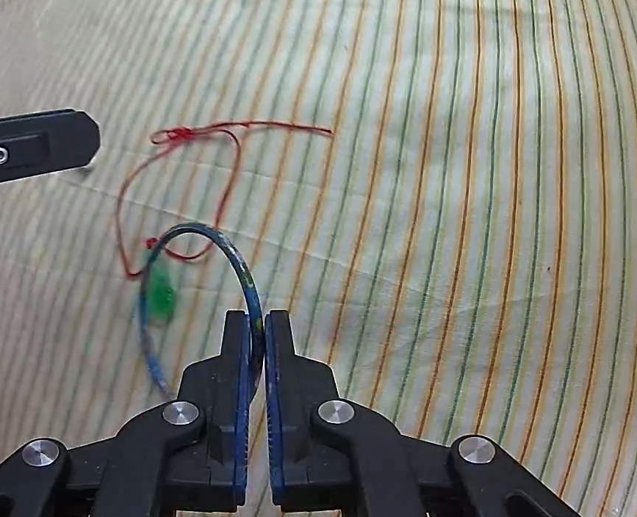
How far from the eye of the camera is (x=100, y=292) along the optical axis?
0.179m

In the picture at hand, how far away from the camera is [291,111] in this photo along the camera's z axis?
180 millimetres

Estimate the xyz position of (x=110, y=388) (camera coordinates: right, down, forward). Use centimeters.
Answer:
(-8.3, 5.6, 16.7)

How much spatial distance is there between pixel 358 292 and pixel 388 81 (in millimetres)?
87

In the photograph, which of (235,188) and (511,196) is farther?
(235,188)

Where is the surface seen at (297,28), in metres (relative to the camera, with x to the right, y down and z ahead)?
(-0.007, -0.107, 0.193)

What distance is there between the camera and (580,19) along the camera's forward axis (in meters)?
0.163

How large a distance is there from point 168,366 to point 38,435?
81 millimetres

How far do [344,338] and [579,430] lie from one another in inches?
3.58

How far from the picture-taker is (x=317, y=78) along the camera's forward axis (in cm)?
18.2

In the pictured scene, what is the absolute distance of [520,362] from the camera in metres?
0.139

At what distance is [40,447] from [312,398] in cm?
5.3

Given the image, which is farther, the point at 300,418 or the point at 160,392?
the point at 160,392

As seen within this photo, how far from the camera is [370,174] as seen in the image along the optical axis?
0.547ft

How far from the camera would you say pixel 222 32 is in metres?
0.202

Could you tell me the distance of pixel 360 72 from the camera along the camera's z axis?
0.589 ft

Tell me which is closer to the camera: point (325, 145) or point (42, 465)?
point (42, 465)
